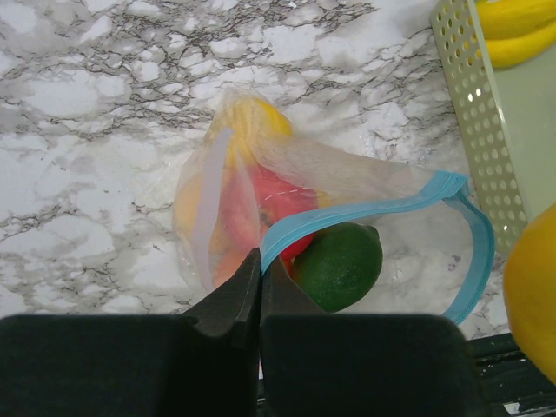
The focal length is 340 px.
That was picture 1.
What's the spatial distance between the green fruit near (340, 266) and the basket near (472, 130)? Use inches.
8.4 in.

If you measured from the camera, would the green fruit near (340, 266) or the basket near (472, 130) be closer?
The green fruit.

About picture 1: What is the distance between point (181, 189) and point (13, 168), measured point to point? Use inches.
7.6 in.

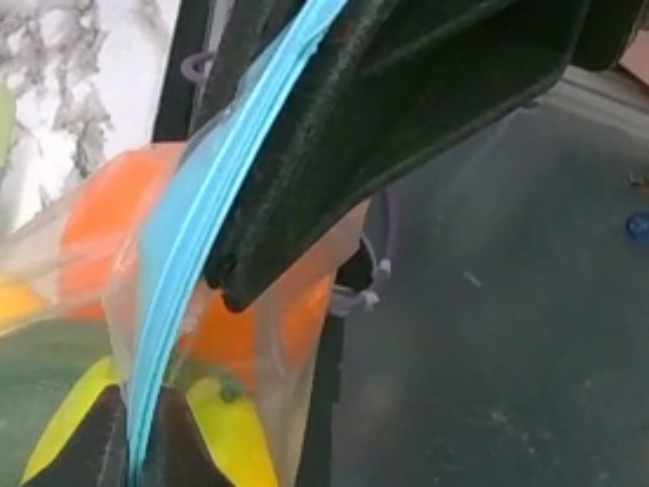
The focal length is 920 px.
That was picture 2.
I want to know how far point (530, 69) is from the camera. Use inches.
6.6 in.

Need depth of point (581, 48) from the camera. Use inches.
6.8 in.

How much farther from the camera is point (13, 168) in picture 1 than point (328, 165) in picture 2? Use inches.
9.3 in.

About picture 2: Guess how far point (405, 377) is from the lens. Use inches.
25.3 in.

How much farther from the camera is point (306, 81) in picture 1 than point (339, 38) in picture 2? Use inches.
9.6 in.

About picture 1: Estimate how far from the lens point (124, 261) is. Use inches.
14.8 in.

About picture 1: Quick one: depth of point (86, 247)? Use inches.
14.8 in.

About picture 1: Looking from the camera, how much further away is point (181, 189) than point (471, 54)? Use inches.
2.5 in.

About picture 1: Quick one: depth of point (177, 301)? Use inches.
14.9 in.

